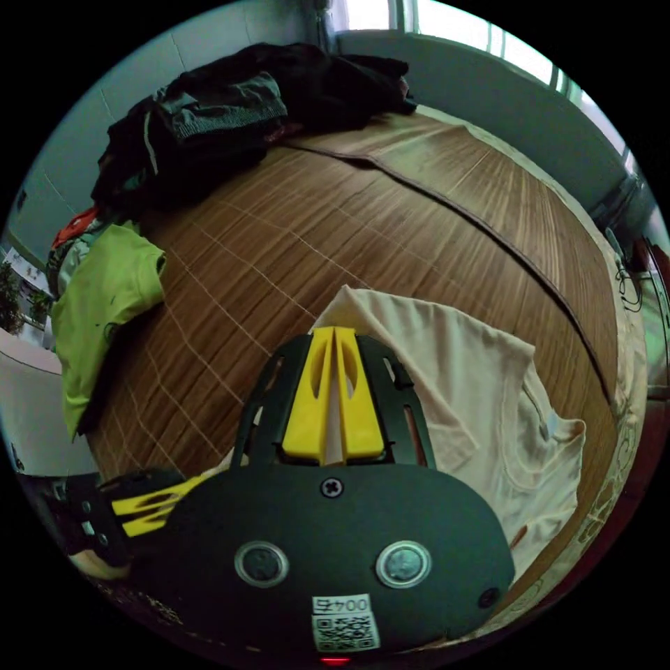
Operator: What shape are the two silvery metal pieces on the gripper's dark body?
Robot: They are both round.
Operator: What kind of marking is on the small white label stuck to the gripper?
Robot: The label has a black-and-white QR code with some printed characters beside it.
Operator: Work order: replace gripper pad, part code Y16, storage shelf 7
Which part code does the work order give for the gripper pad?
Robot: The part code given is Y16.
Operator: Guess how far the point at (384, 318) is from the lens. (Unit: mm)
Robot: 158 millimeters
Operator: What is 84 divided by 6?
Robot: 14
Operator: I need to know if the brown bamboo mat at (293, 237) is closer than 100 millimeters to the camera.
Robot: no
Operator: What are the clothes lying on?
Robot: They are lying on a brown, slatted-looking mat crossed by thin pale lines.
